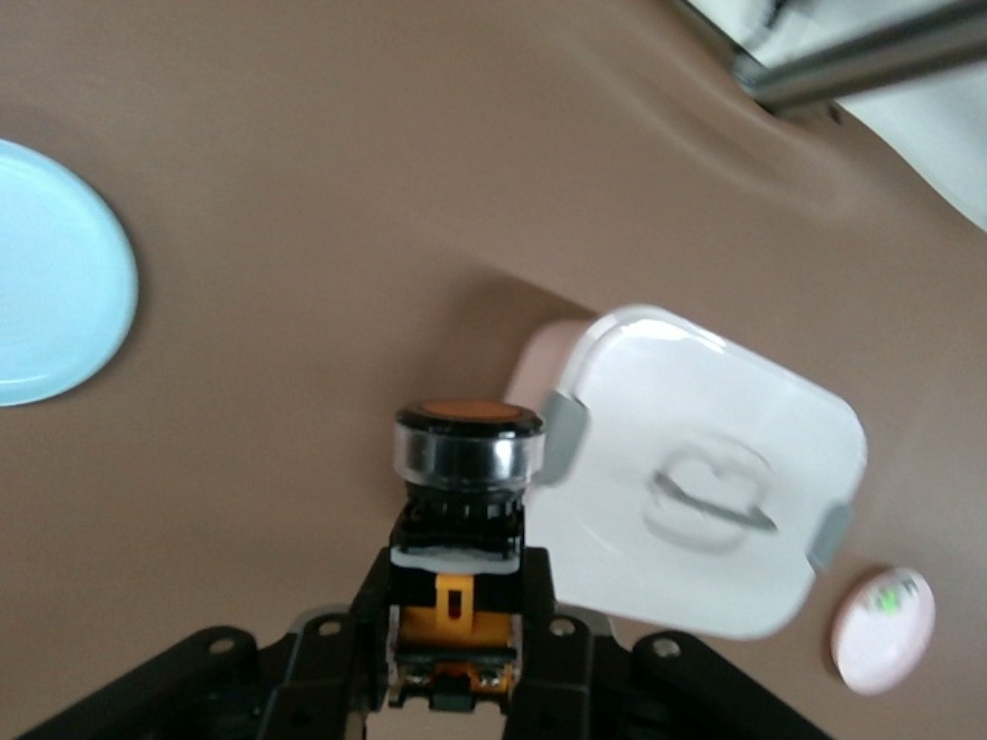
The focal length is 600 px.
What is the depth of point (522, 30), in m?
0.513
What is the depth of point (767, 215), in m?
0.641
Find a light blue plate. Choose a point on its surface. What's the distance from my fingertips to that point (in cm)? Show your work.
Where the fingertips would meet: pixel (460, 602), depth ≈ 16.4 cm
Light blue plate: pixel (67, 258), depth ≈ 43.3 cm
Forward = object depth - fingertip depth = 43.3 - 16.4 = 26.9 cm
Right of the fingertips ≈ -30.5 cm
Down from the fingertips ≈ -14.9 cm
Straight-line distance = sqrt(forward^2 + right^2 + down^2) = sqrt(26.9^2 + (-30.5)^2 + (-14.9)^2) = 43.3 cm
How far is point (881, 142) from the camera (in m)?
0.677
